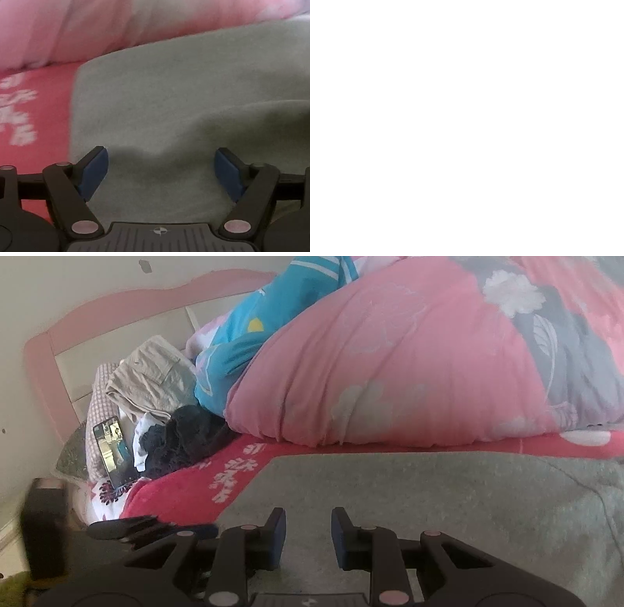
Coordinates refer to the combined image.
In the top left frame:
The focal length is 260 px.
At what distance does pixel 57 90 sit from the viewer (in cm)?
29.0

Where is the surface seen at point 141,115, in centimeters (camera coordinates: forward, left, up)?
(20.8, 1.1, 0.8)

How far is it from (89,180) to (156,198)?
0.056 m

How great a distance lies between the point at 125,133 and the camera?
191 mm

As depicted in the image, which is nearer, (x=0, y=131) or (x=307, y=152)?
(x=307, y=152)

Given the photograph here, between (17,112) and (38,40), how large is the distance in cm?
10.4

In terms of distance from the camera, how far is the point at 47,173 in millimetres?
91

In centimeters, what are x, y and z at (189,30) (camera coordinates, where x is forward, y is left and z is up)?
(34.6, -4.9, 13.4)

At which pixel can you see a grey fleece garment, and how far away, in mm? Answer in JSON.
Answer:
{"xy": [229, 86], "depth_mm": 231}

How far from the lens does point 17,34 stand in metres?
0.283

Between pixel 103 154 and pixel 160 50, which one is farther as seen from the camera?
pixel 160 50

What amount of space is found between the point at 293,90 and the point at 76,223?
21.8 centimetres

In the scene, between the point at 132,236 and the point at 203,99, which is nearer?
the point at 132,236

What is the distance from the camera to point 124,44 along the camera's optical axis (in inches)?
12.96

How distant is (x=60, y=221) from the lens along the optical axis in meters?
0.068

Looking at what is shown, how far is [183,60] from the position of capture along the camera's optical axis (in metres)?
0.254

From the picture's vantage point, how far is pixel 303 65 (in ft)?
0.773

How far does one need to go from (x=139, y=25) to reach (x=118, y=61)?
9.3 centimetres
